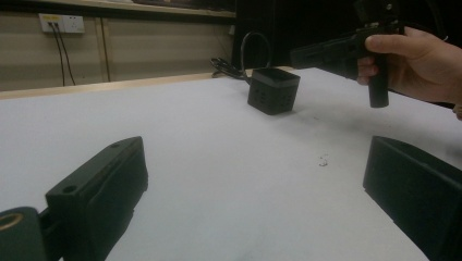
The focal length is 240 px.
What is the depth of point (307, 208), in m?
0.20
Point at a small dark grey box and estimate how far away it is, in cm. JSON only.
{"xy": [275, 83], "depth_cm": 34.3}
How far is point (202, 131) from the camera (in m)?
0.30
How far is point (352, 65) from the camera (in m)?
0.32
